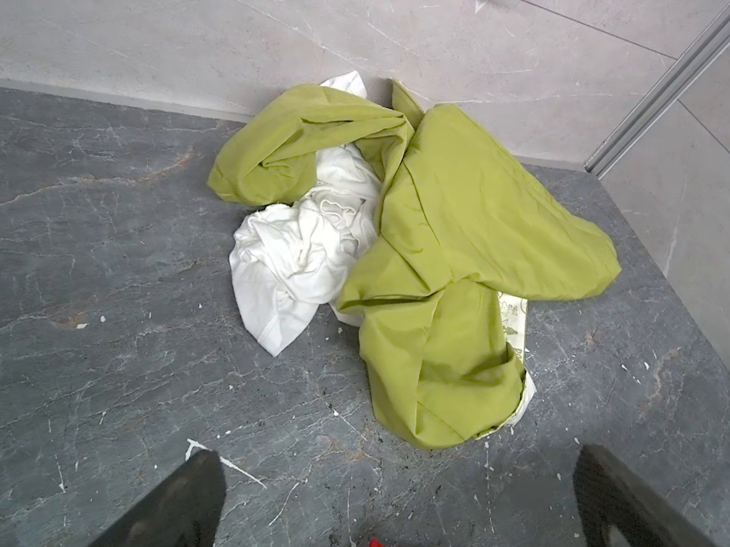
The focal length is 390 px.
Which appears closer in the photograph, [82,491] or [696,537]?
[696,537]

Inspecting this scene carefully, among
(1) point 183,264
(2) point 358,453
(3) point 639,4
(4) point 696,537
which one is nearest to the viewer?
(4) point 696,537

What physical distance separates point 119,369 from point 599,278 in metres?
0.56

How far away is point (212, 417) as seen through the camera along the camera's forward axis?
1.100 feet

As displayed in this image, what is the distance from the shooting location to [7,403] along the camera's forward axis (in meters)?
0.31

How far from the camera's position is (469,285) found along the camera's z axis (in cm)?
43.6

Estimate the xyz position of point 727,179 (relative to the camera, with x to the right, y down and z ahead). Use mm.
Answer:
(625, -151, 600)

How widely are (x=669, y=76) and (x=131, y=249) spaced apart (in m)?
0.89

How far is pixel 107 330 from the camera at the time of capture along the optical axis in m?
0.35

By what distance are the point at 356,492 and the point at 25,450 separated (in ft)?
0.77

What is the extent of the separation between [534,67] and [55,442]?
27.87 inches

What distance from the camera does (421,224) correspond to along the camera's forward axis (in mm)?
385

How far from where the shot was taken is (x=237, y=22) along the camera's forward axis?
46.4 centimetres

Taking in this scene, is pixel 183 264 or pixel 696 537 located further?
pixel 183 264

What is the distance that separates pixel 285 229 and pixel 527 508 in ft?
1.15

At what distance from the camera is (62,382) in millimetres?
320

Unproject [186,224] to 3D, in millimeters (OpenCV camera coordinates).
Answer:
(-182, -49, 421)

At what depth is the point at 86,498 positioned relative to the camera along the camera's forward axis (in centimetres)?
29.0

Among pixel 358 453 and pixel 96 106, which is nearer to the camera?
pixel 358 453

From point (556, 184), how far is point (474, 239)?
0.38 metres

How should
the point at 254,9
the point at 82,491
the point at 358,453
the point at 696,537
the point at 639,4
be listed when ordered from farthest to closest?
the point at 639,4 > the point at 254,9 > the point at 358,453 > the point at 82,491 > the point at 696,537

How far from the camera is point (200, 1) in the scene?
1.442 feet

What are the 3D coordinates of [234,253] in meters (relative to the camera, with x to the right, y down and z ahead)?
(-0.129, -0.020, 0.408)
